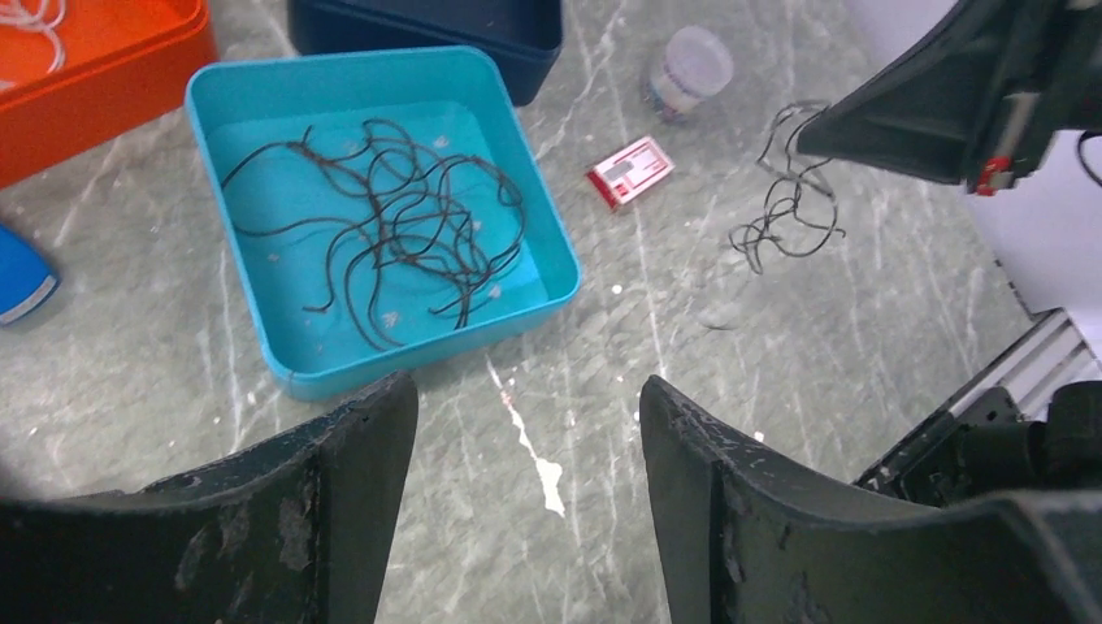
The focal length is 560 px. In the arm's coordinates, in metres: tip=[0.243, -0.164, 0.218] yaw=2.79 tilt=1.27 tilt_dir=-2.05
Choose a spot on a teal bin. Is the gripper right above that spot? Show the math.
Teal bin: pixel (430, 87)
Spot straight below the gripper: (407, 457)
Offset right in the image ~ -0.012 m, after correcting for the viewing angle (in raw pixels, the point is right of the landing spot)
Offset up in the image ~ 0.249 m
Image right, in the arm's axes = (cos(yaw), sin(yaw)) = (cos(2.79), sin(2.79)) = (-0.939, 0.344)
Image up, in the arm's axes = (-sin(yaw), cos(yaw)) = (-0.344, -0.939)
Move = offset right * image right + offset up * image up = -0.012 * (-0.939, 0.344) + 0.249 * (-0.344, -0.939) = (-0.074, -0.238) m
Target = tip + move = (0.243, -0.164) + (-0.074, -0.238) = (0.169, -0.402) m
Distance to move = sqrt((-0.074)**2 + (-0.238)**2) = 0.249 m
Lined up (within 0.02 m)? 0.249 >= 0.02, so no
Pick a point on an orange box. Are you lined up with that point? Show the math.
Orange box: pixel (139, 42)
Spot straight below the gripper: (407, 457)
Offset right in the image ~ -0.166 m
Offset up in the image ~ 0.195 m
Image right, in the arm's axes = (cos(yaw), sin(yaw)) = (cos(2.79), sin(2.79)) = (-0.939, 0.344)
Image up, in the arm's axes = (-sin(yaw), cos(yaw)) = (-0.344, -0.939)
Move = offset right * image right + offset up * image up = -0.166 * (-0.939, 0.344) + 0.195 * (-0.344, -0.939) = (0.089, -0.240) m
Target = tip + move = (0.243, -0.164) + (0.089, -0.240) = (0.332, -0.404) m
Distance to move = sqrt(0.089**2 + (-0.240)**2) = 0.256 m
Lined up (within 0.02 m)? 0.256 >= 0.02, so no
